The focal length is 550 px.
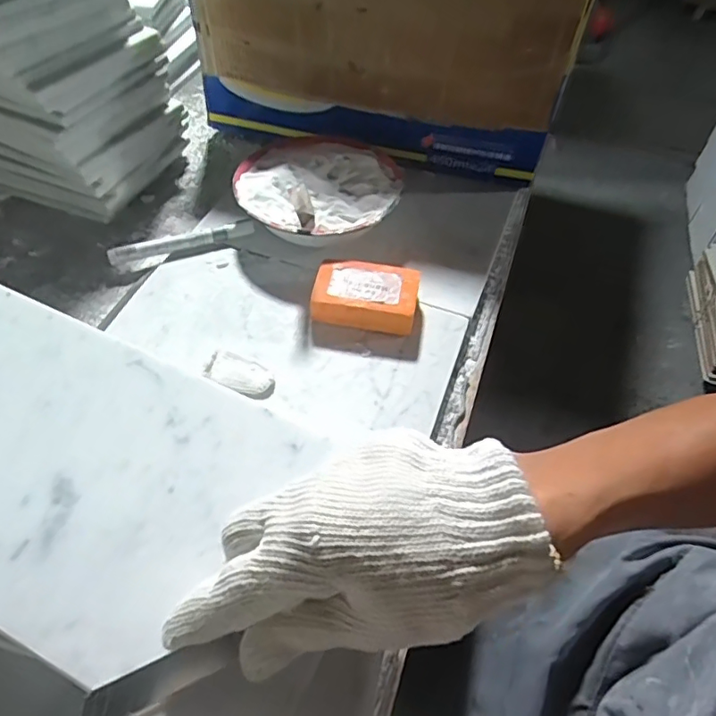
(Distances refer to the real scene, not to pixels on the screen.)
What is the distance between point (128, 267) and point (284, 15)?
0.30 meters

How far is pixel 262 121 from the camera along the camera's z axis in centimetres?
69.0

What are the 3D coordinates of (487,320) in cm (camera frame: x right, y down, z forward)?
(12.6, -3.6, 53.9)

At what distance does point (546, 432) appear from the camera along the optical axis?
1.59 metres

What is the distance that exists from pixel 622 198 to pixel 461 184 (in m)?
1.66

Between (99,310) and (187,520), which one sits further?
(99,310)

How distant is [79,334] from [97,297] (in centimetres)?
21.4

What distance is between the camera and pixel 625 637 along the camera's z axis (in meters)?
0.41

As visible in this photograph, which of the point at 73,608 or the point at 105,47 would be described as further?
the point at 105,47

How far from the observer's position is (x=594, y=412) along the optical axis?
1587 millimetres

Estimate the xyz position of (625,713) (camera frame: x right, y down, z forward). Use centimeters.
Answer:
(17.4, 23.2, 36.1)

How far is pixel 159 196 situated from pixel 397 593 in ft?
1.87

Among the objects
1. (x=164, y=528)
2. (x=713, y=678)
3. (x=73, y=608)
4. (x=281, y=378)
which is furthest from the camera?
(x=281, y=378)

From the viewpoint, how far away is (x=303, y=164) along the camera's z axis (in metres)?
0.57

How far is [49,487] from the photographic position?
281mm

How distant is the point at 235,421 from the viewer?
30.8 centimetres

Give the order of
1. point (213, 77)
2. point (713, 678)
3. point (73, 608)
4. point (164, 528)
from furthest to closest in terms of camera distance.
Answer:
1. point (213, 77)
2. point (713, 678)
3. point (164, 528)
4. point (73, 608)

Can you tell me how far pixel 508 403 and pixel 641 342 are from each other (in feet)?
1.41

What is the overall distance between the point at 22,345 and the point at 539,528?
0.31 m

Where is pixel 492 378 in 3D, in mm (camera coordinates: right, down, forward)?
(403, 63, 1665)

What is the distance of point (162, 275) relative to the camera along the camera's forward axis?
21.26 inches

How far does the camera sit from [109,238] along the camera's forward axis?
591 millimetres
